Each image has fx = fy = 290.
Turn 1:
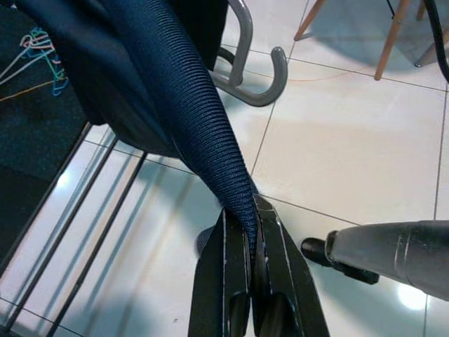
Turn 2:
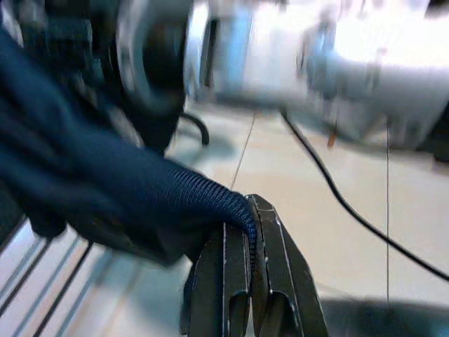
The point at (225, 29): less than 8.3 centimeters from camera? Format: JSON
{"answer": false}
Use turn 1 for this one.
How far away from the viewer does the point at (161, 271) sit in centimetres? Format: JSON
{"answer_cm": 82.7}
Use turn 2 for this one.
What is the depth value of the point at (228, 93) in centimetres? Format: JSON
{"answer_cm": 15.3}
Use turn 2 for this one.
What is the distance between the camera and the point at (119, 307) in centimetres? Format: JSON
{"answer_cm": 80.2}
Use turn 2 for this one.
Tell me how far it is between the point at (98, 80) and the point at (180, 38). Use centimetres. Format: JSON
{"answer_cm": 4.8}
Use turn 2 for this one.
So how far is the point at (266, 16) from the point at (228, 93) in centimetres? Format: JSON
{"answer_cm": 4.1}
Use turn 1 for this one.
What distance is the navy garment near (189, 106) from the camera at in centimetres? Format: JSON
{"answer_cm": 8.9}
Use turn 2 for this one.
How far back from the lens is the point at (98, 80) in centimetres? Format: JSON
{"answer_cm": 14.5}
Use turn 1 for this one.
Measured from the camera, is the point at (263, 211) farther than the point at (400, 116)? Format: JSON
{"answer": false}
